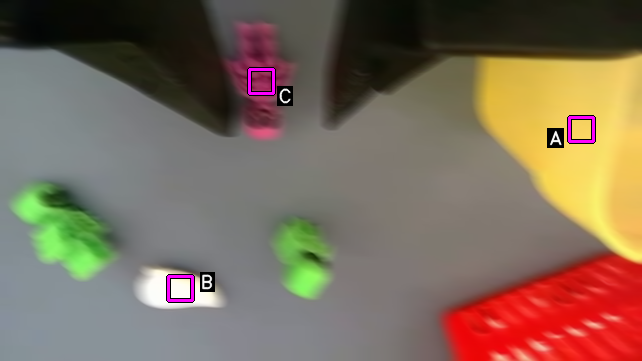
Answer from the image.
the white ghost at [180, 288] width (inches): 0.6
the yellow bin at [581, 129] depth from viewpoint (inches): 2.6
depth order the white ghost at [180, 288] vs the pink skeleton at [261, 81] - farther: white ghost
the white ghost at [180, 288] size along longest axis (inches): 1.1
